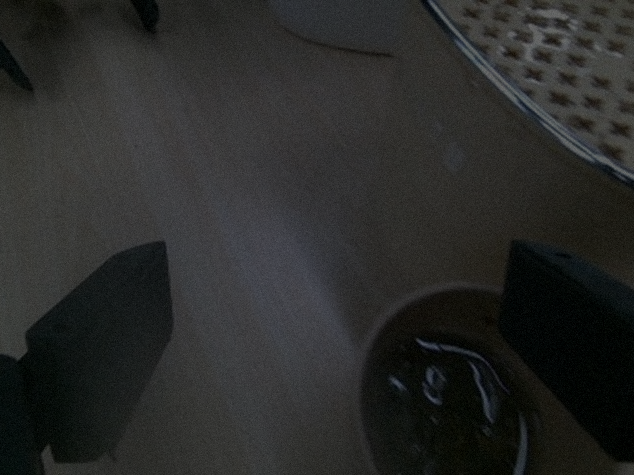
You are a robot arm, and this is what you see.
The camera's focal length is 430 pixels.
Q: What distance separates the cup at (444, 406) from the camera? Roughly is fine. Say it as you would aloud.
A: fifteen centimetres
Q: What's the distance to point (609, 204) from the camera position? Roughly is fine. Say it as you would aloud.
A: twelve centimetres
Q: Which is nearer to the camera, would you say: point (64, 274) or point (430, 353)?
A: point (430, 353)
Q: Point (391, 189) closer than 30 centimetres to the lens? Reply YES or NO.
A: YES
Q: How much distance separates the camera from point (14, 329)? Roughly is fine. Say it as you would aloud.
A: twenty centimetres
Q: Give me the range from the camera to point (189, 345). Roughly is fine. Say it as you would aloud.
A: twenty centimetres
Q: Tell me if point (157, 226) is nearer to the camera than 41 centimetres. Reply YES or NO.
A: YES
